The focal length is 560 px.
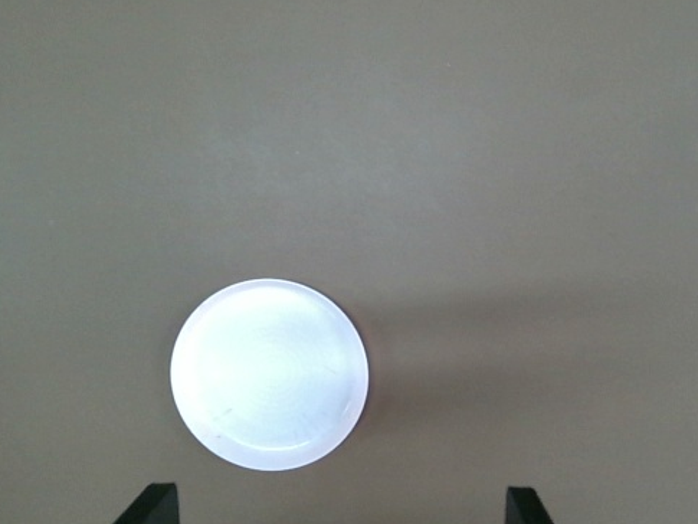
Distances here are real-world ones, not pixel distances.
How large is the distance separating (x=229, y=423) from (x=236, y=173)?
0.241m

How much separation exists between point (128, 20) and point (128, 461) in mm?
417

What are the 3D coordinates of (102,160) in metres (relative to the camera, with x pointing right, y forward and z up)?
(-0.228, 0.538, 0.094)

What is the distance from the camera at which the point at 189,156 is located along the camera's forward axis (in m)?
0.534

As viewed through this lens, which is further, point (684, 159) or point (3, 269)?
point (3, 269)

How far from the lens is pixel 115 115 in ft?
1.757

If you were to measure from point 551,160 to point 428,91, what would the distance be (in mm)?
132

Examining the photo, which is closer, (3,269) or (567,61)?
(567,61)

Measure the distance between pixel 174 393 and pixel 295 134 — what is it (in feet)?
0.879

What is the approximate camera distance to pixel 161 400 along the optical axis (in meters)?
0.549

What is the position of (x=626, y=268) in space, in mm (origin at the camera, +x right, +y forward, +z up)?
(267, 517, -6)

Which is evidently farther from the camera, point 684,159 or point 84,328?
point 84,328

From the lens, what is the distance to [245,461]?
53.4cm

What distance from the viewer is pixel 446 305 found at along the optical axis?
529mm

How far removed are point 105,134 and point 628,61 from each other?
488mm

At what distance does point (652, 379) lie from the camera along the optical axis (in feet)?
1.710

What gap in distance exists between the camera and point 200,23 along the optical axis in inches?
20.75

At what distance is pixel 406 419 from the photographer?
537 millimetres

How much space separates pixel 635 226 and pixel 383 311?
253 millimetres

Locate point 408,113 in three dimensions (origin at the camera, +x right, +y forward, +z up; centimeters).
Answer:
(5.5, 52.1, 13.7)

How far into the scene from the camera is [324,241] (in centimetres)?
53.1
